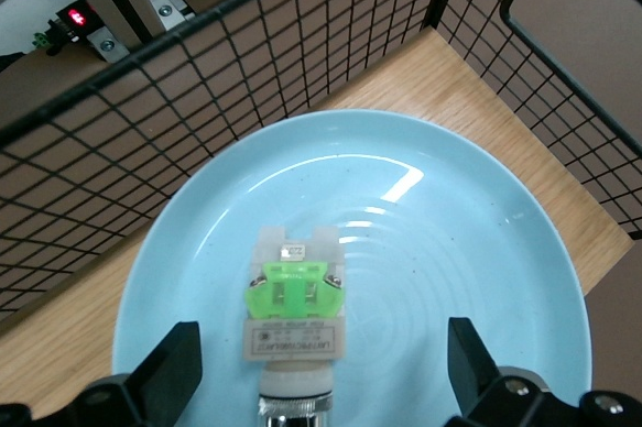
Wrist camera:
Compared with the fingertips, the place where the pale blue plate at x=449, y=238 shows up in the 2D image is higher.
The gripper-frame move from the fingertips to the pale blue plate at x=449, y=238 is 5.4 centimetres right, 2.7 centimetres up and 3.4 centimetres forward.
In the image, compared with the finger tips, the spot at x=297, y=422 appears lower.
